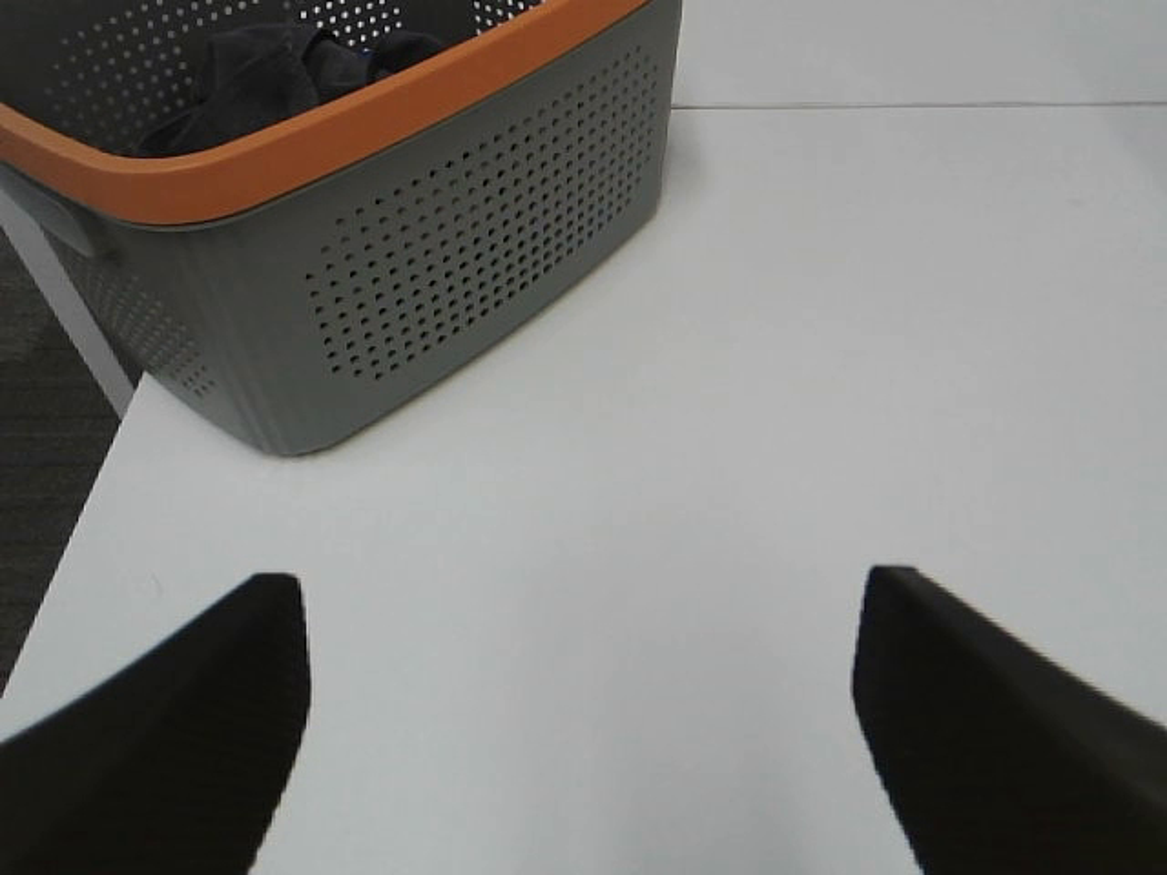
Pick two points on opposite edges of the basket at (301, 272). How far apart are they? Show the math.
True size ~ 34.0 cm
Edge pixels: (42, 226), (637, 226)
Size in the image = 637 - 42 = 595 px
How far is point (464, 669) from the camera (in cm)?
40.6
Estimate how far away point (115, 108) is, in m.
0.547
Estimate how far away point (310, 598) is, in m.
0.431
